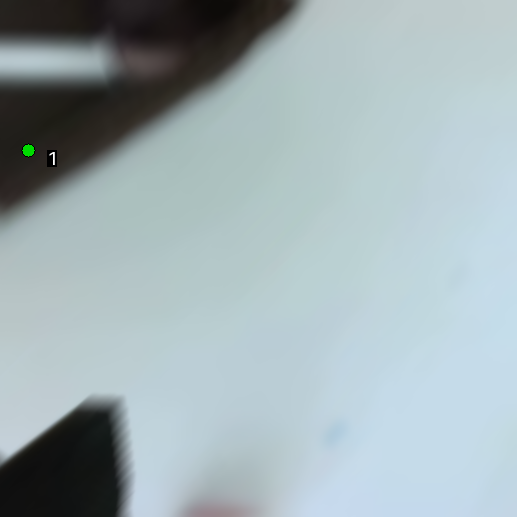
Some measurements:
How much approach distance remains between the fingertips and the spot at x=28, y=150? About 25.9 centimetres.
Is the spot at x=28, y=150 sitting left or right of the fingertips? Left.
